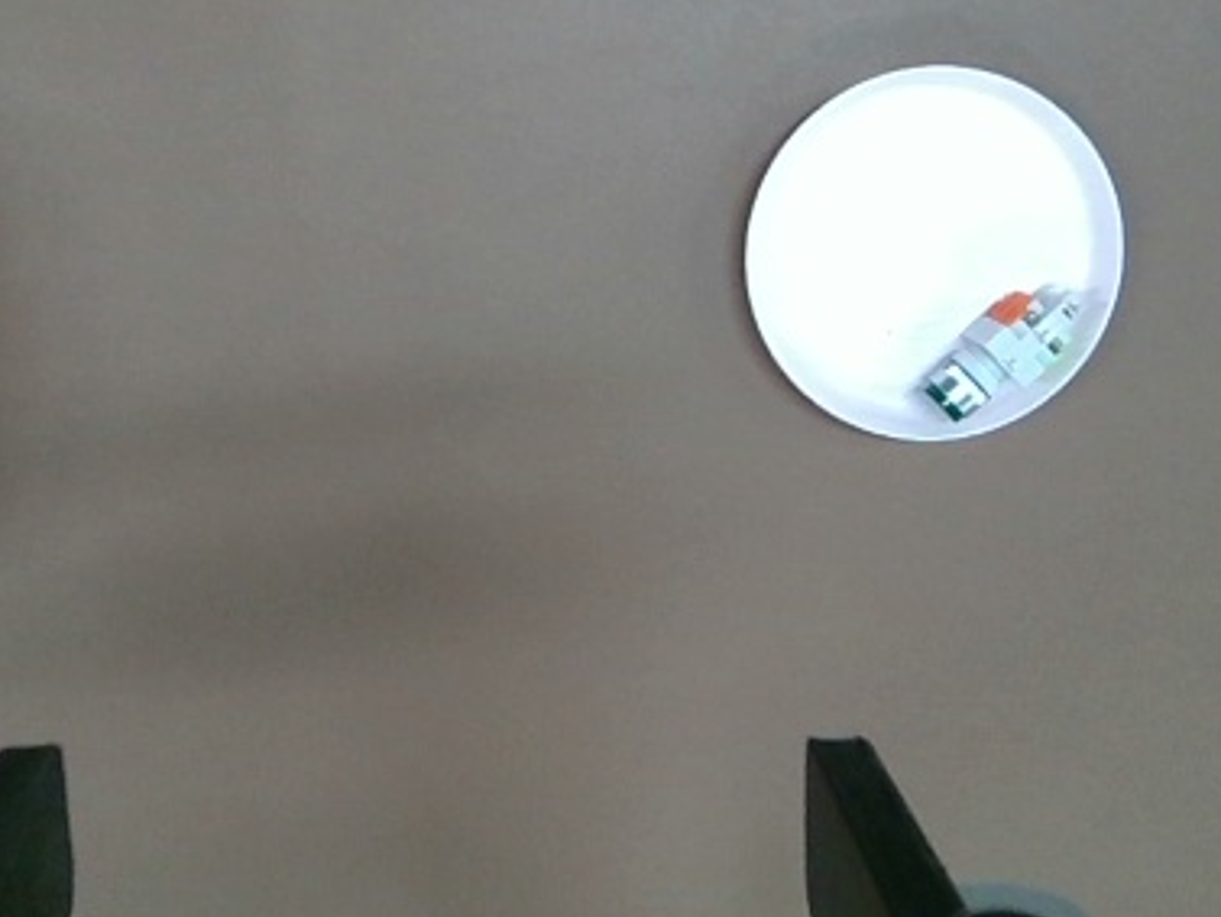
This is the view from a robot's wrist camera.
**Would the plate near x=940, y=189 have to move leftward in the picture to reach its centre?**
yes

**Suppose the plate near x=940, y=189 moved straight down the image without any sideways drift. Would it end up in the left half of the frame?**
no

